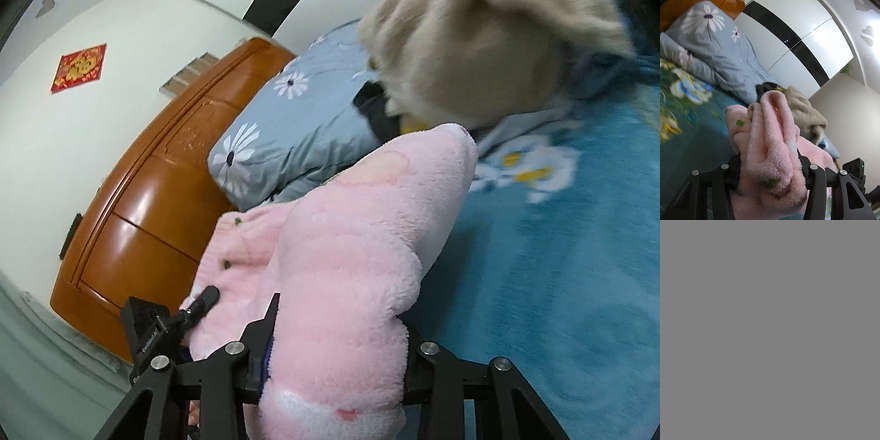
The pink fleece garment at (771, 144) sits 75 mm from the camera.
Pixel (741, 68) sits 425 mm from the camera.
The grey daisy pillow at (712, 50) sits 306 mm from the camera.
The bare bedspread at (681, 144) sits 148 mm from the camera.
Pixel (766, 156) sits 75 mm from the camera.
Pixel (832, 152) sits 939 mm from the camera.
